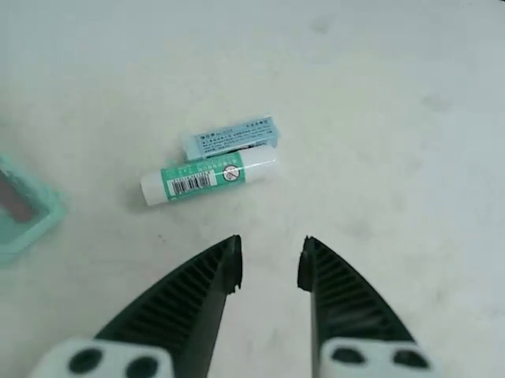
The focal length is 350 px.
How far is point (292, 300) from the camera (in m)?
0.21
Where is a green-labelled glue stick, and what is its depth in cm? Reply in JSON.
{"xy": [206, 177], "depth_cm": 21.3}
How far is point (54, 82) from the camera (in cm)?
26.6
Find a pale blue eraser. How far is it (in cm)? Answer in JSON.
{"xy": [230, 137], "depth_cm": 22.4}
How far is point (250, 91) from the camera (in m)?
0.27
